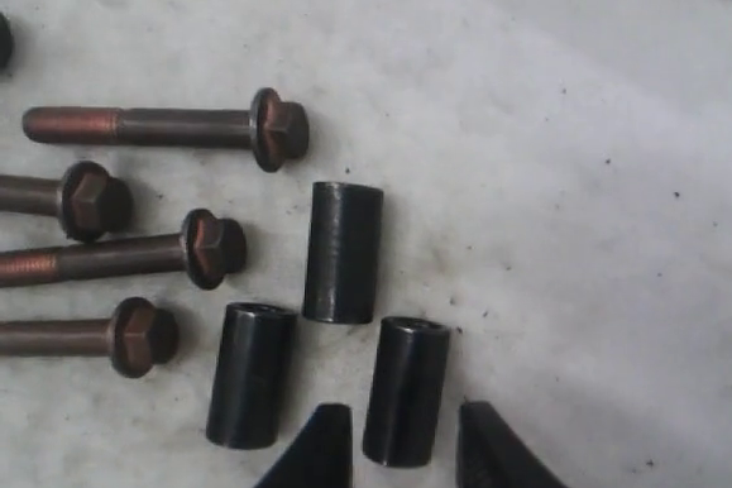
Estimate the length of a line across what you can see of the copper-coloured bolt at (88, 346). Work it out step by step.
Actual span: about 3.8 cm
Edges: (36, 356), (177, 329)
Span in the image = sqrt((177 - 36)^2 + (356 - 329)^2) = 144 px
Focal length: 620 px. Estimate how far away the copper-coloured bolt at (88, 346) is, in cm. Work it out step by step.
Depth = focal length * actual span / span in the image = 620 * 3.8 / 144 = 16.4 cm
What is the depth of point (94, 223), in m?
0.16
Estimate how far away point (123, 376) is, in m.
0.16
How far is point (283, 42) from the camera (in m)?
0.16
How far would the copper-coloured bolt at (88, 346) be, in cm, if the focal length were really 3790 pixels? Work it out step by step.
Depth = focal length * actual span / span in the image = 3790 * 3.8 / 144 = 100.0 cm
